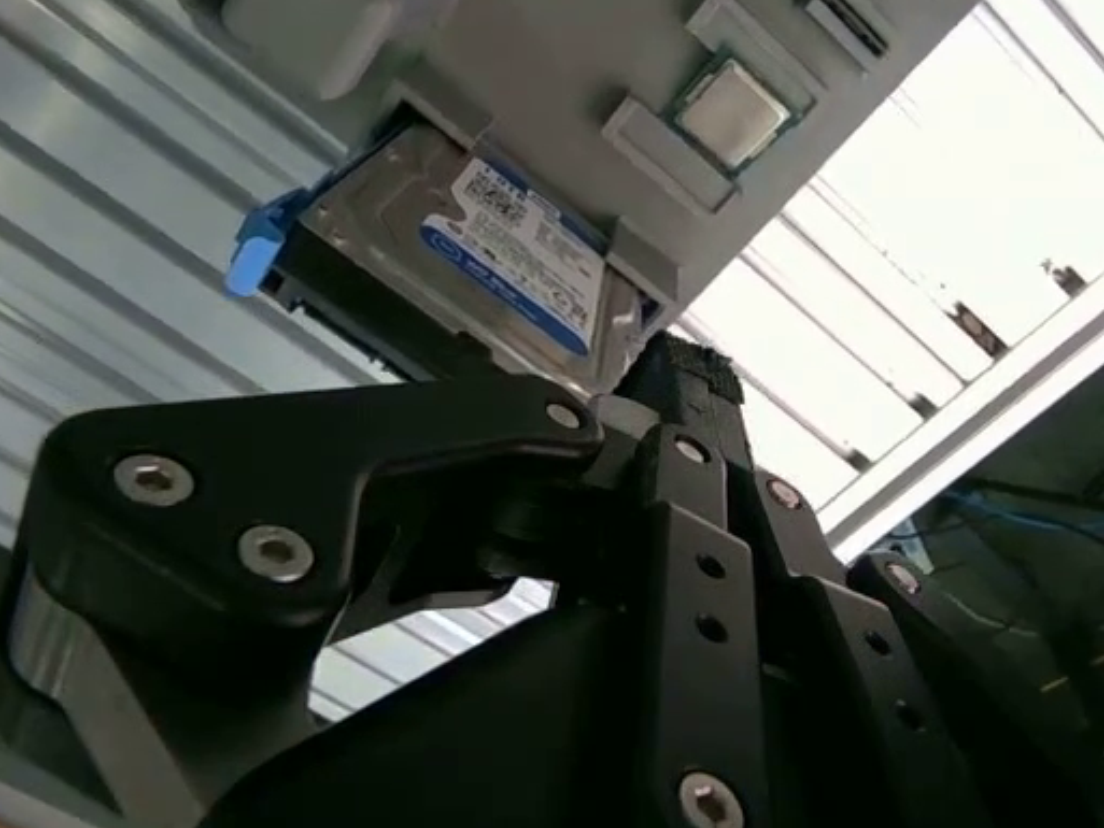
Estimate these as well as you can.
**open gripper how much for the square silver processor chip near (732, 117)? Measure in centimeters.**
~3 cm

